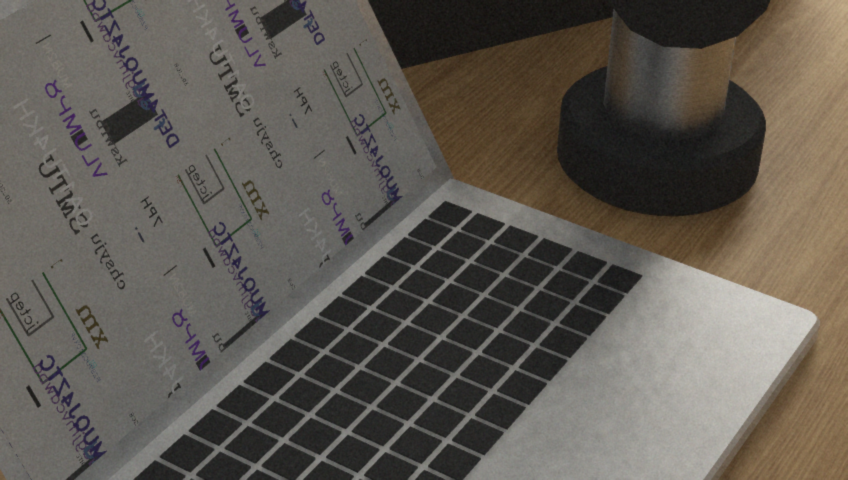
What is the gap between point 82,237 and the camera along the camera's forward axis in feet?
2.253

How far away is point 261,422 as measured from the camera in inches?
27.84

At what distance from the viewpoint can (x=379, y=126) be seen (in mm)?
829

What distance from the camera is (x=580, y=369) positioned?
743 mm

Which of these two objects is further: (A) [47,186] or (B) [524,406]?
(B) [524,406]

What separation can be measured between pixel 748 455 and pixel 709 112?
209 mm

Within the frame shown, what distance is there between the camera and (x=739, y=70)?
986mm

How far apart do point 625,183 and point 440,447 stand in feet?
0.702

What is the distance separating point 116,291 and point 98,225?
0.028 meters

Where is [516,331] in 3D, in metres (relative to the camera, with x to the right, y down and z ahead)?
(0.042, 0.042, 0.762)

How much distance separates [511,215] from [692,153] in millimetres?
98

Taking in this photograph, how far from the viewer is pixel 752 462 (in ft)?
2.344

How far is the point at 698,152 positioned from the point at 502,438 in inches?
8.63

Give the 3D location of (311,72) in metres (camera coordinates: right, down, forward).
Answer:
(-0.054, -0.080, 0.800)

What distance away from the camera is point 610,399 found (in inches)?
28.62

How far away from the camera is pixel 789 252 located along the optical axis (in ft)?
2.754

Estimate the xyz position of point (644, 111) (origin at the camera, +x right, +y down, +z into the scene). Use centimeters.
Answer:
(11.2, -6.6, 85.2)

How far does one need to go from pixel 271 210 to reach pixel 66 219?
0.373 ft

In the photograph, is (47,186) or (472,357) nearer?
(47,186)

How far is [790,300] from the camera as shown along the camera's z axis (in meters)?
0.807
